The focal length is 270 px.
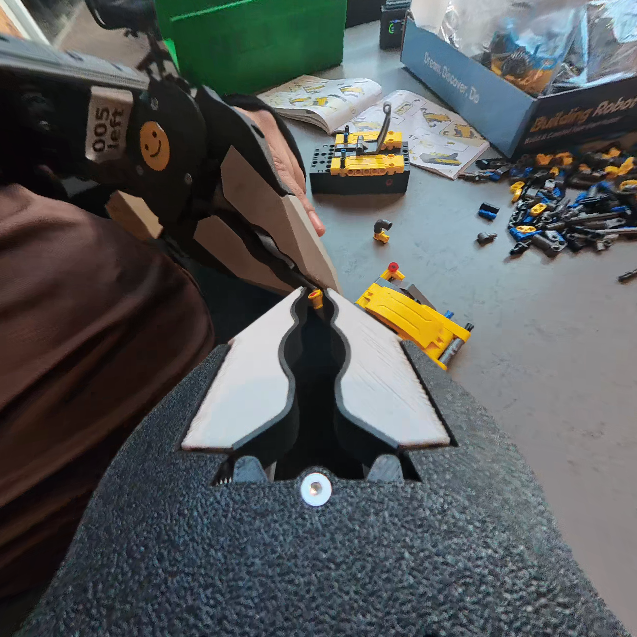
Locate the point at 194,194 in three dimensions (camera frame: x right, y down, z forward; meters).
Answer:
(-0.077, -0.077, 0.166)

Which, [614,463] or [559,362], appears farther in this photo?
[559,362]

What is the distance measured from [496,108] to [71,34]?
5796 millimetres

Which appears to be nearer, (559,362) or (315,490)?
(315,490)

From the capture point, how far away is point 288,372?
84 millimetres

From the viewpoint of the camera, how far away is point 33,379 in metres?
0.16

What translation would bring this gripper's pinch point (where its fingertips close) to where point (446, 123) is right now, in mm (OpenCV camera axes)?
(168, -242, 198)

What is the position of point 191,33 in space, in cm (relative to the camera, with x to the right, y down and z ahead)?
(-17.9, -40.3, 37.8)

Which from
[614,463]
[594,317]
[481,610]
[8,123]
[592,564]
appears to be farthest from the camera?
[594,317]

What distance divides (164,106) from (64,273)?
141 millimetres

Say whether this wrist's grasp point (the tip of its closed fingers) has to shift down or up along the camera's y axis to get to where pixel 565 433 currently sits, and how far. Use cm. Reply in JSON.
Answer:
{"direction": "down", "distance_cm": 8.4}

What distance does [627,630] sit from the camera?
121 millimetres

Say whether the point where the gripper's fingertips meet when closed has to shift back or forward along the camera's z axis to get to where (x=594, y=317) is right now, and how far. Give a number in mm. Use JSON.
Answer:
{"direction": "forward", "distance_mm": 47}

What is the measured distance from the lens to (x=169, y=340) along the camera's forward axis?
0.26 metres

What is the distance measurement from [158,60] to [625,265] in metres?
3.51

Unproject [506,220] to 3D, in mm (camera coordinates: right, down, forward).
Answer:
(181, -94, 257)

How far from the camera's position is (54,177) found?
0.906ft

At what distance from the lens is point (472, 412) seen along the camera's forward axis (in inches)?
2.83

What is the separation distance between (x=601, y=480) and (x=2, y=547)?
369mm

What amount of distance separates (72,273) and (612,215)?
0.45 metres

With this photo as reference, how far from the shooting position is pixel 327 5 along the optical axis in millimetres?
414

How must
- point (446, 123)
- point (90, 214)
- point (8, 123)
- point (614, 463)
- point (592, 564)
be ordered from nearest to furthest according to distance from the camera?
point (8, 123) → point (592, 564) → point (614, 463) → point (90, 214) → point (446, 123)

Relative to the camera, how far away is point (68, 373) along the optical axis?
0.18m

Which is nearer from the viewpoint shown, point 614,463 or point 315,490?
point 315,490

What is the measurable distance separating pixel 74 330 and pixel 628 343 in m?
0.39

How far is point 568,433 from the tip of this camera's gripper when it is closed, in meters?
0.17

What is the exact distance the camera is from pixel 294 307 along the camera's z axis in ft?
0.39
